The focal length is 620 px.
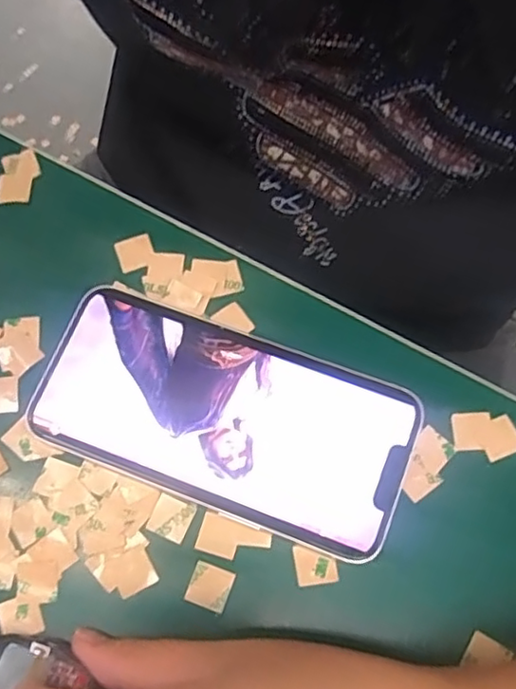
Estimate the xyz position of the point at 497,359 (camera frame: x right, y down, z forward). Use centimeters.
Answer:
(17.4, 1.3, 46.6)

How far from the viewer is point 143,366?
24.7 centimetres

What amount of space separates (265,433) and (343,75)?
0.133 m

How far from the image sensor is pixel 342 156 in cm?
27.3

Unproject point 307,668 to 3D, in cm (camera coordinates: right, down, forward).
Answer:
(1.5, 9.5, 17.3)

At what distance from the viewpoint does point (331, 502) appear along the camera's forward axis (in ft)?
0.749

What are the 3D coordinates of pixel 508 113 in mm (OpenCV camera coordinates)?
(72, -65, 192)

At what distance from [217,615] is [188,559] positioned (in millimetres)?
23

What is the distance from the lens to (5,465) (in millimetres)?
238

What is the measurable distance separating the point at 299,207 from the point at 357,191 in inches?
1.40

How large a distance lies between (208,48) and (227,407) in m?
0.131

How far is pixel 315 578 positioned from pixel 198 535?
47 millimetres

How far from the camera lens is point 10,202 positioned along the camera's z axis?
28.7 cm

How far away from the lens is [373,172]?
266mm

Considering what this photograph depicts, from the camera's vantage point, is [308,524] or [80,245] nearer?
[308,524]

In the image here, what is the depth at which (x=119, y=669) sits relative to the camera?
7.51 inches

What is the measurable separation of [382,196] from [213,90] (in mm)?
105

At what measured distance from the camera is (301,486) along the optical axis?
230mm

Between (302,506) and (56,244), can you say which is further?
(56,244)

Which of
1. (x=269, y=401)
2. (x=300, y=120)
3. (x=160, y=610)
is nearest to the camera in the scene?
(x=160, y=610)

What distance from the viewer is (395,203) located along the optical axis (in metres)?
0.265

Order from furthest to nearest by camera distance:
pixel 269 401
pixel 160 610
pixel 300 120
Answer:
pixel 300 120, pixel 269 401, pixel 160 610

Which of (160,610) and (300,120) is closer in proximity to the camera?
(160,610)
